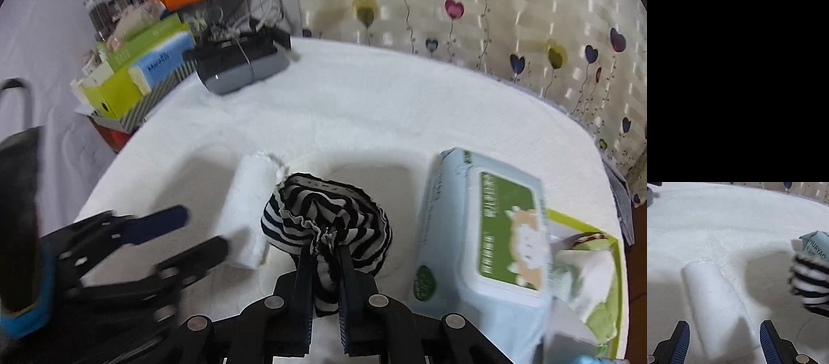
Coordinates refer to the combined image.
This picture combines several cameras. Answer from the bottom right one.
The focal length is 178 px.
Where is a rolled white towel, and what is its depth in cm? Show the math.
Location: (718, 311)
Endpoints: (692, 318), (741, 301)
Size in pixels = sqrt((741 - 692)^2 + (318 - 301)^2) = 52 px
Actual size: about 4.7 cm
Distance = focal length * actual size / size in pixels = 178 * 4.7 / 52 = 16.1 cm
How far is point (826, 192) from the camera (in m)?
0.611
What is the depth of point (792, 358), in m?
0.075
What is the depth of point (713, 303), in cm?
15.6
